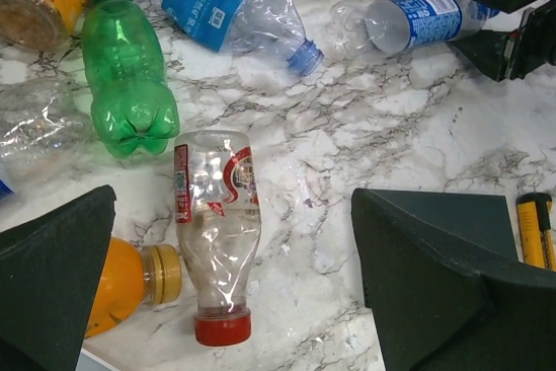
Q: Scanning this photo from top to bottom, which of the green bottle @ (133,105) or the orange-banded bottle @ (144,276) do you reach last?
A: the orange-banded bottle
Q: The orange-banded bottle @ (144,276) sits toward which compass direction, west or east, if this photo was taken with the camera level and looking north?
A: west
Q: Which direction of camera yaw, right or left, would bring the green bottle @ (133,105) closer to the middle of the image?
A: left
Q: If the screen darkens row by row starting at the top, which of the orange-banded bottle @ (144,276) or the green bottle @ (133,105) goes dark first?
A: the green bottle
